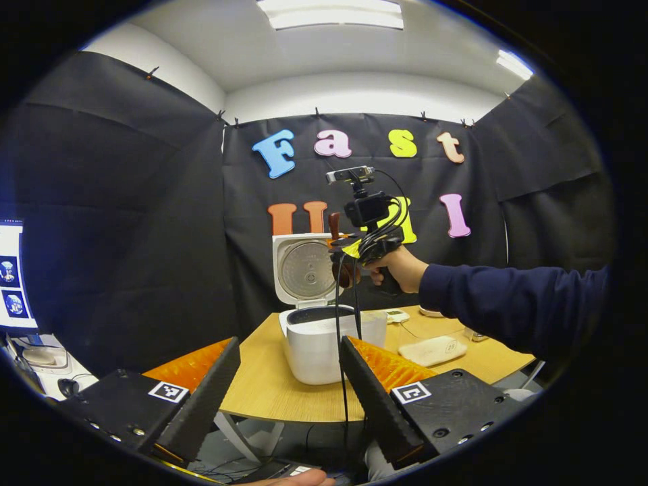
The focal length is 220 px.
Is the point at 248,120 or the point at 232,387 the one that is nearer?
the point at 232,387

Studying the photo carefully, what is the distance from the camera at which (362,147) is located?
3.648ft

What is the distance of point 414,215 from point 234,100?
6.163ft

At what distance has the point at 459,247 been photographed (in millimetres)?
1043

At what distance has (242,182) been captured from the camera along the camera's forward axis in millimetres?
1069

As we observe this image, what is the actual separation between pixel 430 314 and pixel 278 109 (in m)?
1.826

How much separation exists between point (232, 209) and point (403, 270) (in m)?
0.938

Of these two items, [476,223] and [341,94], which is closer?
[476,223]

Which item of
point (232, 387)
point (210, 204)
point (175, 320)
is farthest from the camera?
point (210, 204)

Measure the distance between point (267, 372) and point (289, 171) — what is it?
105.5 centimetres

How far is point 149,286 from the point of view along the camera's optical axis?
1.884 feet

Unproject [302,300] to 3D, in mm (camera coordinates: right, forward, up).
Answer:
(-62, 611, -193)

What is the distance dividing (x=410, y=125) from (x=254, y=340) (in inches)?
60.23

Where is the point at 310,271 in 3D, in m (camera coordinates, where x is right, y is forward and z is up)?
(-0.039, 0.616, -0.094)

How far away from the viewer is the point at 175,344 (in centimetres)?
62.5

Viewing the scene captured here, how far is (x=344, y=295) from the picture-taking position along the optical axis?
3.439ft

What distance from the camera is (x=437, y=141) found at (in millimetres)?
1089

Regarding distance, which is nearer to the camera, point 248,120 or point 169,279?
point 169,279

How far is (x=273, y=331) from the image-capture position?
28.09 inches

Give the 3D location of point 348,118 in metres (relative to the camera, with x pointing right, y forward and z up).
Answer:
(0.175, 1.110, 0.862)

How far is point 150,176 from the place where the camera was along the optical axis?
0.587m

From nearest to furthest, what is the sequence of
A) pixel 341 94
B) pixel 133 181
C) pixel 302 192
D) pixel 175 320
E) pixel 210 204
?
pixel 133 181 < pixel 175 320 < pixel 210 204 < pixel 302 192 < pixel 341 94

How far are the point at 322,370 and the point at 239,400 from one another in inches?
7.30
